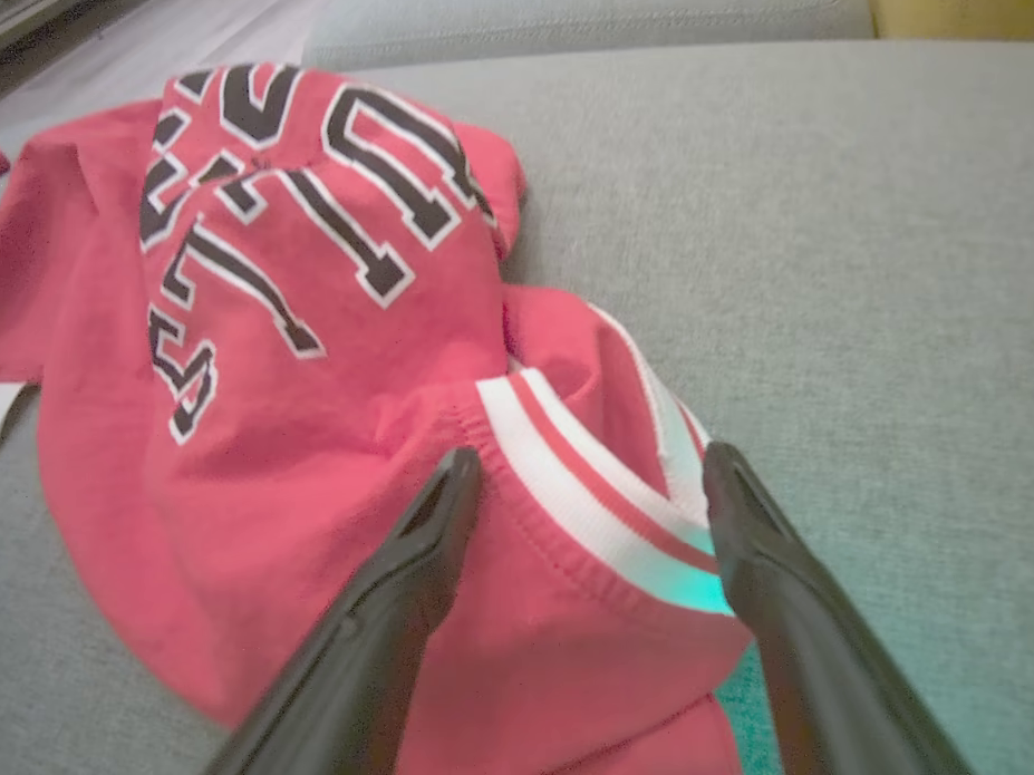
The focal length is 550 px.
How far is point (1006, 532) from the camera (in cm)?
13.3
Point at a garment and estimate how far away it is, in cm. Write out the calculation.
Pixel: (271, 332)
Edge pixels: (149, 666), (565, 293)
Size in the image = √((565 − 149)² + (666 − 293)²) = 559 px
True size ≈ 12.9 cm
Distance from the camera = focal length × true size / size in the image = 550 × 12.9 / 559 = 12.7 cm
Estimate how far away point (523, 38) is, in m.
0.482
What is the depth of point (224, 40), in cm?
161.7
